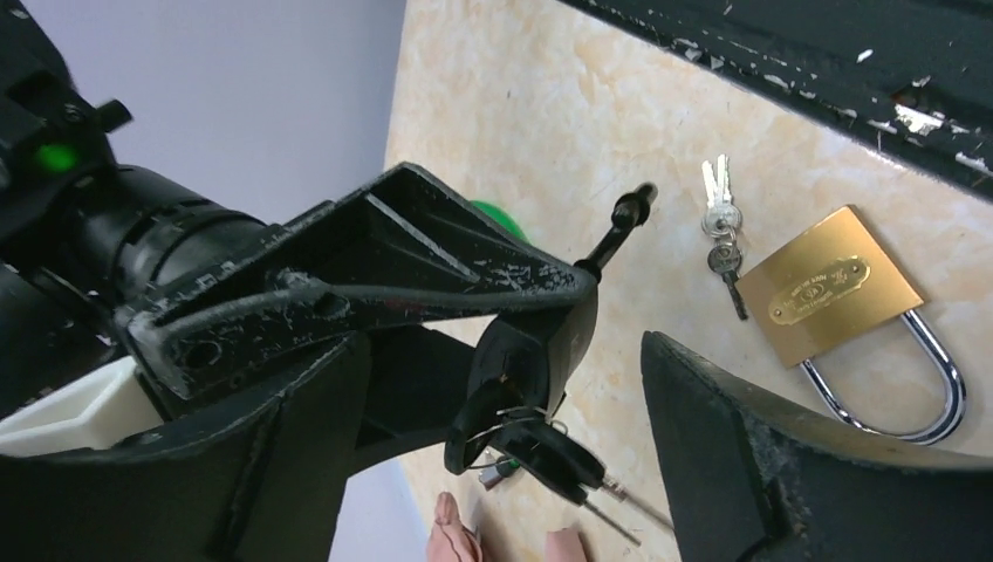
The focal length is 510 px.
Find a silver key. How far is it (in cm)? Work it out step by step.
Location: (721, 217)
Endpoints: (706, 162), (725, 236)
Size in pixels = sqrt((725 - 706)^2 + (236 - 162)^2) = 76 px
True size: about 4.4 cm
Depth = focal length * true size / size in pixels = 510 * 4.4 / 76 = 29.5 cm
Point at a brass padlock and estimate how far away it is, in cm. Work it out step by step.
Location: (829, 287)
Endpoints: (811, 380), (922, 298)
Size in pixels = sqrt((922 - 811)^2 + (380 - 298)^2) = 138 px
True size: about 6.0 cm
Depth = focal length * true size / size in pixels = 510 * 6.0 / 138 = 22.2 cm
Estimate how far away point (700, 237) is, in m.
0.297
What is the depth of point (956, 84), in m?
0.191
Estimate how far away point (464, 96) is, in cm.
52.5
